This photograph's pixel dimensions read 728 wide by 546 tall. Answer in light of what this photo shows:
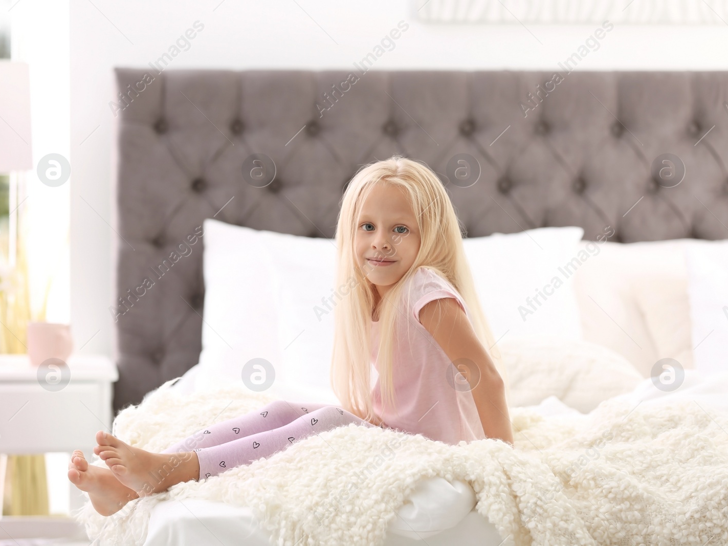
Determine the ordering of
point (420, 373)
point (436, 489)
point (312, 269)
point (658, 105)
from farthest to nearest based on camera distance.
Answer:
point (658, 105)
point (312, 269)
point (420, 373)
point (436, 489)

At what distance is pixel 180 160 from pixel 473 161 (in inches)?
31.4

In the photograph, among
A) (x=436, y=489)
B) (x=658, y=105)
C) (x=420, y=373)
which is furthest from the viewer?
(x=658, y=105)

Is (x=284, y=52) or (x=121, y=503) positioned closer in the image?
(x=121, y=503)

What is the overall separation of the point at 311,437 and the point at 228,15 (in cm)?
139

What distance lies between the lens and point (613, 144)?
1.89 metres

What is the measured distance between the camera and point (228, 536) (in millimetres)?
736

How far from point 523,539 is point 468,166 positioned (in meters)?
1.27

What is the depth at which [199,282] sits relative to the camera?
179 cm

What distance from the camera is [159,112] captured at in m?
1.78

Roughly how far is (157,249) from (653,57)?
154 cm

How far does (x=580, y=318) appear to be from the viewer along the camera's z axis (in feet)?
5.60

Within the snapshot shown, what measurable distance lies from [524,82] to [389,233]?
102 centimetres

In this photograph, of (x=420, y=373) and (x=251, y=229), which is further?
(x=251, y=229)

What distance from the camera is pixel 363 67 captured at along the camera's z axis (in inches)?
74.6

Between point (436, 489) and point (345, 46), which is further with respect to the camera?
point (345, 46)

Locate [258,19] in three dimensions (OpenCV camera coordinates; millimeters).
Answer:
(-296, -708, 1873)

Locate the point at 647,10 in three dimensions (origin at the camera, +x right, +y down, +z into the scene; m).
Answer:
(0.84, -0.78, 1.99)

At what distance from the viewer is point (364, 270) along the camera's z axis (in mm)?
1083

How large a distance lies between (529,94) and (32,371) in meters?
1.46

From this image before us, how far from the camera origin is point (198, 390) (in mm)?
1306

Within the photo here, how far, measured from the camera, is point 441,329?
98cm

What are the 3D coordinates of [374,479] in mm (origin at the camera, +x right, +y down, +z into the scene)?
(12, 234, 762)
